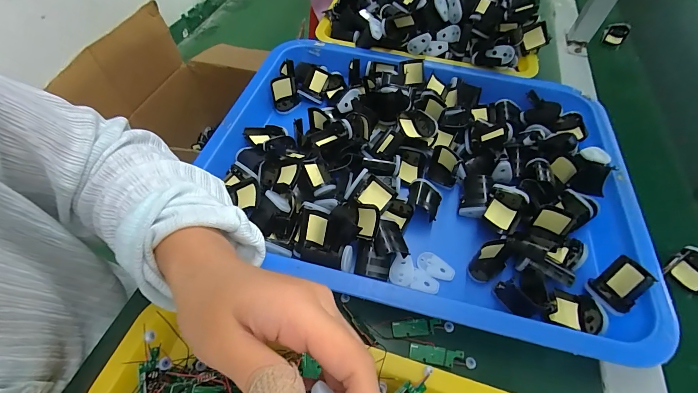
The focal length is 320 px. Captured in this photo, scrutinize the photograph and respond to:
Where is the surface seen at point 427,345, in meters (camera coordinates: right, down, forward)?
(0.065, 0.123, 0.261)

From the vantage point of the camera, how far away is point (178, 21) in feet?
6.052

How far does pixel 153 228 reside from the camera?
0.187 metres

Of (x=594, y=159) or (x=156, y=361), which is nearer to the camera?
(x=156, y=361)

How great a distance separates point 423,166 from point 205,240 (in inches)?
9.97

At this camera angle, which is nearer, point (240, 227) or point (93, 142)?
point (240, 227)

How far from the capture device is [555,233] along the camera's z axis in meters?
0.311

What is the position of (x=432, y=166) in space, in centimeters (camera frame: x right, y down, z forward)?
(9.6, -3.5, 36.4)

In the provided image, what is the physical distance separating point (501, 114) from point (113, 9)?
5.929 ft

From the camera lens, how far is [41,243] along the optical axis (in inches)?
8.87

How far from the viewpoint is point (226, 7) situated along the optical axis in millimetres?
2210

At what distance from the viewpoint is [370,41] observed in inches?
17.86

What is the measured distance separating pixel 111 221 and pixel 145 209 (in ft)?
0.194

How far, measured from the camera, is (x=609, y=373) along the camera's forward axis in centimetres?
25.6

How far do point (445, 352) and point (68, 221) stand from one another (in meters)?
0.320

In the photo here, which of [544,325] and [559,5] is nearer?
[544,325]

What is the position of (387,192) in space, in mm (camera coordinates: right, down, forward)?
(39, -4, 318)

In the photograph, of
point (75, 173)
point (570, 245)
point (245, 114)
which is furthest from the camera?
point (245, 114)

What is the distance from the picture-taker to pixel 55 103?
0.774 feet

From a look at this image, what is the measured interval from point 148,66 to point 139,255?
94.5 centimetres

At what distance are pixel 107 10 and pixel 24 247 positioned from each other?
5.602 feet

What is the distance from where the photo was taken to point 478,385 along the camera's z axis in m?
0.225

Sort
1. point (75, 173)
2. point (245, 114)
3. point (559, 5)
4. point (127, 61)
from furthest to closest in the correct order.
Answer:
point (127, 61)
point (559, 5)
point (245, 114)
point (75, 173)
